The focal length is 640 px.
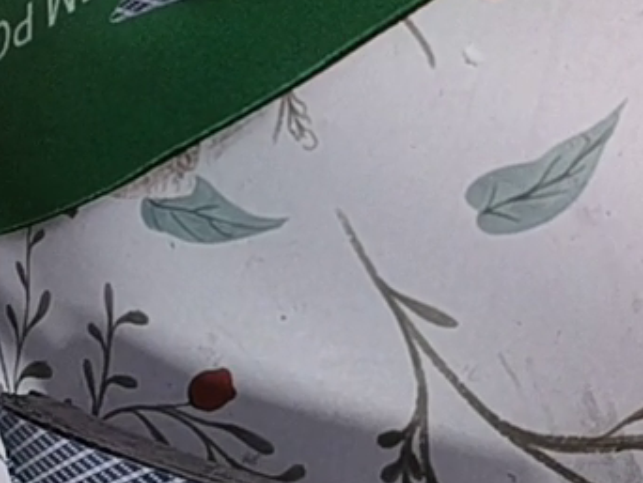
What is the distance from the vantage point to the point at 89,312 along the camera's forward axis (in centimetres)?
12.8

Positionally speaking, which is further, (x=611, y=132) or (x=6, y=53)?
(x=6, y=53)

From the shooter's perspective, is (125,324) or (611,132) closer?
(611,132)

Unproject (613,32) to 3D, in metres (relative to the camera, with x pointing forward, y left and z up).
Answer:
(0.082, -0.041, 0.031)

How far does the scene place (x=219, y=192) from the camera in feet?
0.370

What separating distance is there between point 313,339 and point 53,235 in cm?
6.8

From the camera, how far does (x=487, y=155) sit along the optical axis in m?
0.091

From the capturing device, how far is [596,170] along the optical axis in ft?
0.274

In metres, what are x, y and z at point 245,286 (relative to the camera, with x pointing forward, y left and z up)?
(0.110, 0.013, -0.008)

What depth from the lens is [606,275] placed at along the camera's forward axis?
0.083 m

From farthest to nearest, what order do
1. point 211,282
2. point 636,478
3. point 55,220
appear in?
point 55,220 → point 211,282 → point 636,478

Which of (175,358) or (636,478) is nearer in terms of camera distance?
(636,478)

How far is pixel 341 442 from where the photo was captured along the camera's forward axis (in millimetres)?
101

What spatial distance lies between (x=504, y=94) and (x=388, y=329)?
4.0 centimetres

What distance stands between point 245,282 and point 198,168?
23mm

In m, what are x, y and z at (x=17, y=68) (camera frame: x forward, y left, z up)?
(0.138, 0.072, 0.042)

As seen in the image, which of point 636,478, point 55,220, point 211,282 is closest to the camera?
point 636,478

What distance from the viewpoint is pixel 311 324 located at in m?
0.104

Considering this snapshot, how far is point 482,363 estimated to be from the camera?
0.297 feet

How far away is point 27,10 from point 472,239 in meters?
0.118

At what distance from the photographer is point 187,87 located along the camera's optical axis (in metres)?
0.113

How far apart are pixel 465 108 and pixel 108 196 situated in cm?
7.3
